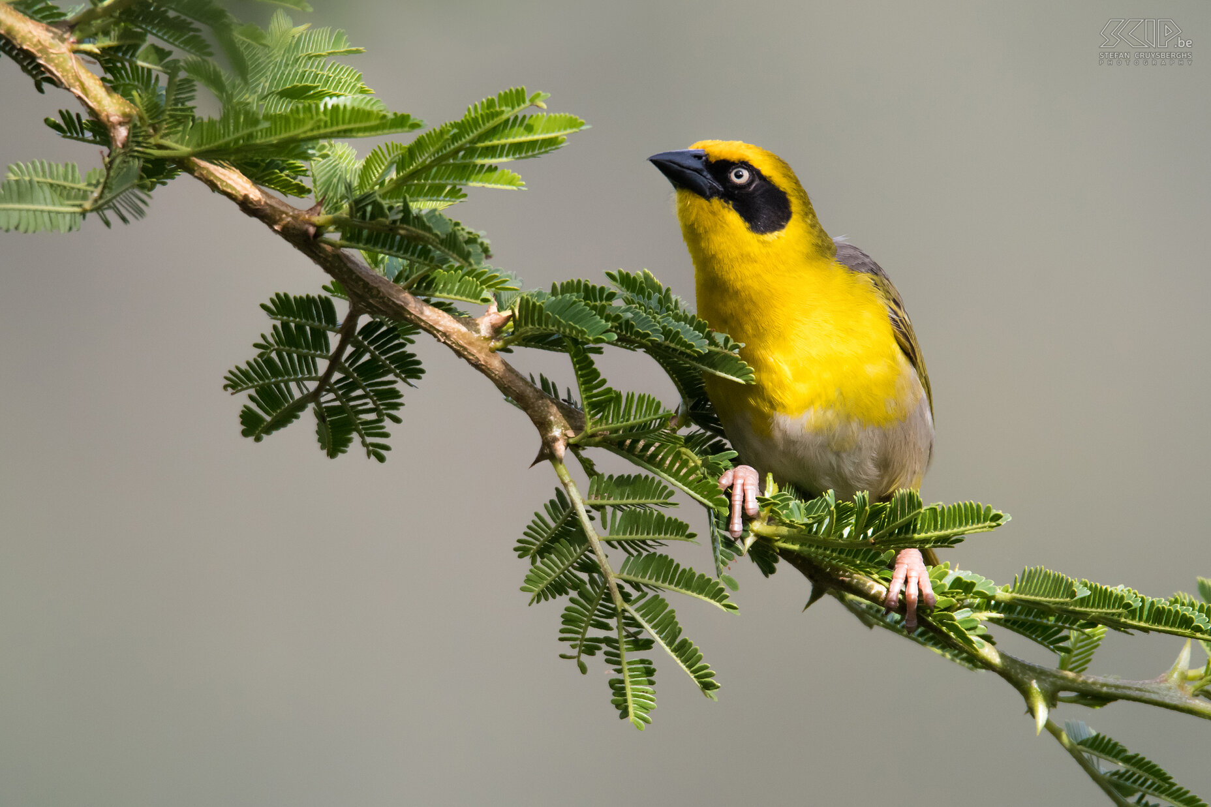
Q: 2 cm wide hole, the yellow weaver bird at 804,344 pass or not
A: no
